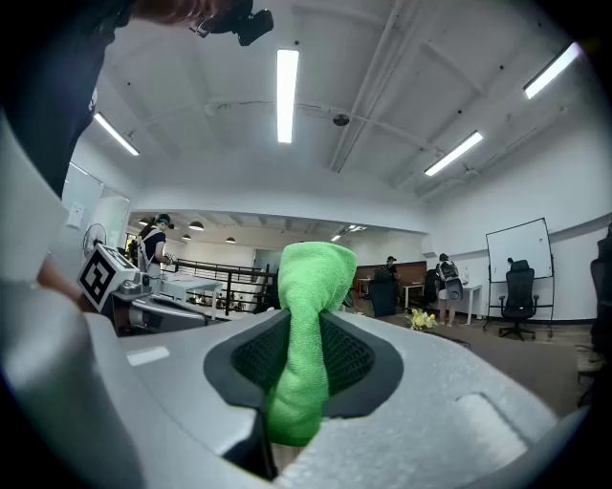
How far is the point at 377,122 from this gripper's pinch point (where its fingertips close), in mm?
2603

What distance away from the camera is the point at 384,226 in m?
2.971

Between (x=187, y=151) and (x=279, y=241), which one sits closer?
(x=187, y=151)

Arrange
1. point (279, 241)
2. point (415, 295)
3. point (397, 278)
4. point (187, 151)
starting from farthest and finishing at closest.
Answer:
1. point (279, 241)
2. point (397, 278)
3. point (415, 295)
4. point (187, 151)

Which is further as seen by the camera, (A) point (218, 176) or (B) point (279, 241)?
(B) point (279, 241)

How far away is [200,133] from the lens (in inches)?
85.16

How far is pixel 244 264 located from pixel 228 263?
0.606 m

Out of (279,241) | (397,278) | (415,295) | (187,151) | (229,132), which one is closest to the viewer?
(229,132)

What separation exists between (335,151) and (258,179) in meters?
1.667

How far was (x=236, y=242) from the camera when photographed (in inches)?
194.73

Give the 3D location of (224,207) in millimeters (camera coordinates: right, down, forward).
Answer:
(-1637, -606, 2601)

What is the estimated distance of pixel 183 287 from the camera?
1.362 meters

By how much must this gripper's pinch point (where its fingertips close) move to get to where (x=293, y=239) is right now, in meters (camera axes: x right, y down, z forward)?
(-0.495, -0.020, 5.069)

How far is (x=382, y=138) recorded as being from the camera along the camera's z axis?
6.961ft

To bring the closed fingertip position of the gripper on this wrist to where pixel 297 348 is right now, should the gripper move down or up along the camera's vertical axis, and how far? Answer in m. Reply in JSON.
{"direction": "down", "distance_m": 0.029}

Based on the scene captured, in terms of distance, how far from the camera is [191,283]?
1.642 m

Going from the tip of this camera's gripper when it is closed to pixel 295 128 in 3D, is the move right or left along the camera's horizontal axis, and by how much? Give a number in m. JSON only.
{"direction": "left", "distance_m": 0.206}

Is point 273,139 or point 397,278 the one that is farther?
point 397,278

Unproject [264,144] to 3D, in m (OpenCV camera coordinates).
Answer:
(-0.875, -1.928, 2.606)

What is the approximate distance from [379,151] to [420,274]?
11.299 ft

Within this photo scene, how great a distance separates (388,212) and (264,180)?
2846 millimetres

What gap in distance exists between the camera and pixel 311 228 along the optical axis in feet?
16.397

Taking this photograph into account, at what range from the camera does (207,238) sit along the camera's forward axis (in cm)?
479.3

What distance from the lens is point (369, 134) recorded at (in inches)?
82.76

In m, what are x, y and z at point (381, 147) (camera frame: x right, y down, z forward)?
(1.425, -1.750, 2.335)

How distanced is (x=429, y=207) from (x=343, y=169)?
2.632 meters

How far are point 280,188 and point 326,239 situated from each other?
3.056m
